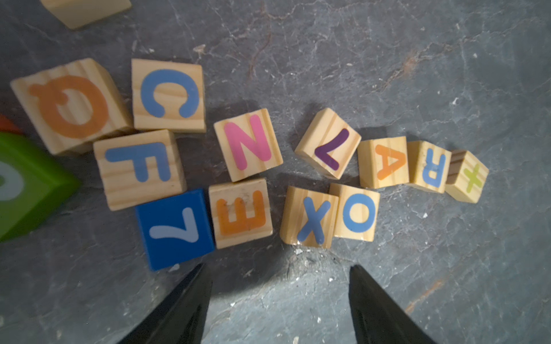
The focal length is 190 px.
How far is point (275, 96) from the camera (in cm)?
12.0
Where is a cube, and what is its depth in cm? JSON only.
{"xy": [167, 84], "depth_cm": 9.0}
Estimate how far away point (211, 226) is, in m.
0.11
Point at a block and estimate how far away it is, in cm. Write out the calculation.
Location: (138, 159)
Endpoints: (131, 135), (149, 201)
Apparent size = √((149 − 131)² + (201 − 135)²) = 68 px
True size ≈ 2.9 cm
Distance from the camera = focal length × true size / apparent size = 190 × 2.9 / 68 = 8.1 cm
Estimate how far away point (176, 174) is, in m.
0.09
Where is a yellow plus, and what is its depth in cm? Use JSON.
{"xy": [471, 175], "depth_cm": 15.0}
